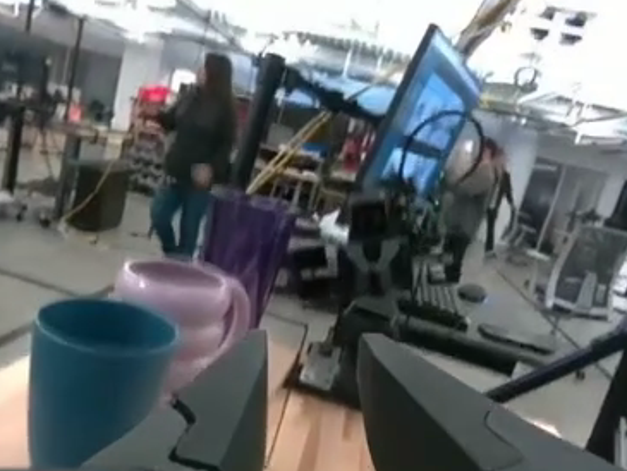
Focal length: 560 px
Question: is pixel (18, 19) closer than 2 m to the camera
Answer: No

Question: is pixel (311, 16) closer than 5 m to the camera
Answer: Yes

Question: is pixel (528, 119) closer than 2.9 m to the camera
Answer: No

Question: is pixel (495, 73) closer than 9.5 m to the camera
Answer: Yes

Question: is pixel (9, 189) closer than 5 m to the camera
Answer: Yes

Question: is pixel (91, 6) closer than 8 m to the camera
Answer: Yes

